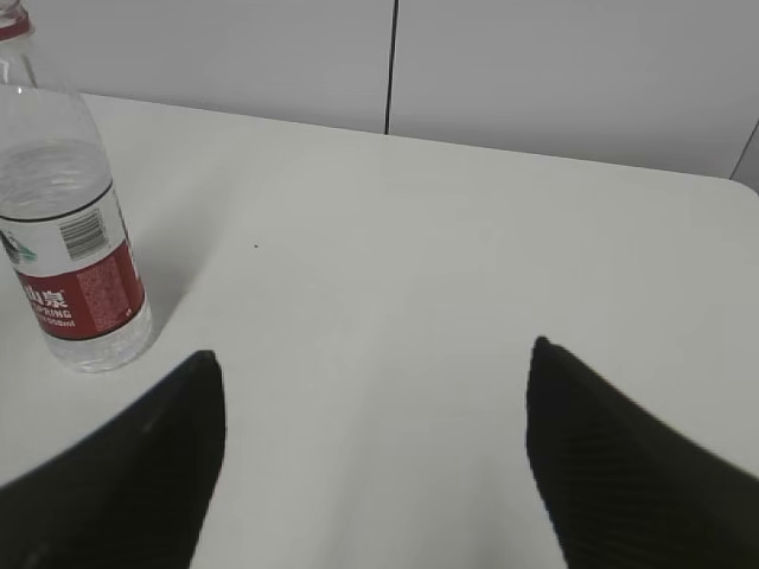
Question: Can you see if the bottle is left of the fingertips? Answer yes or no.
Answer: yes

